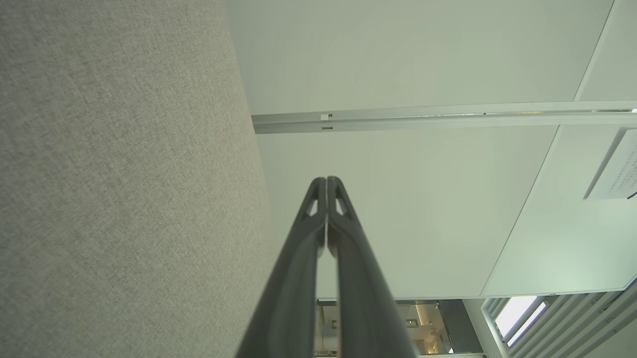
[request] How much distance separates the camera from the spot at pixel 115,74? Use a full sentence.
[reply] The distance from the camera to the spot at pixel 115,74 is 15.8 cm.
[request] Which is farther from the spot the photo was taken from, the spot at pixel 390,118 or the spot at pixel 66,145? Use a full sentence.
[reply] Ranking the spot at pixel 390,118 and the spot at pixel 66,145 by depth, the farther comes out as the spot at pixel 390,118.
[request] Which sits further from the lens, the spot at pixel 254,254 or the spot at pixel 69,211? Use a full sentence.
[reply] Of the spot at pixel 69,211 and the spot at pixel 254,254, the more distant from the viewpoint is the spot at pixel 254,254.
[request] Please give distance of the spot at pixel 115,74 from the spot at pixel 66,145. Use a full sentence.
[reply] The actual distance between the spot at pixel 115,74 and the spot at pixel 66,145 is close to 5.9 cm.
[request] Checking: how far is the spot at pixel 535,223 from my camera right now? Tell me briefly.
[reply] The spot at pixel 535,223 sits 94.5 cm from the camera.
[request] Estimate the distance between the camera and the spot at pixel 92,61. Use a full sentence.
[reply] The depth at the spot at pixel 92,61 is 14.2 cm.
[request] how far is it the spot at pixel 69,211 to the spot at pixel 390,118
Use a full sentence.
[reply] A straight line from the spot at pixel 69,211 to the spot at pixel 390,118 would be 75.4 cm long.
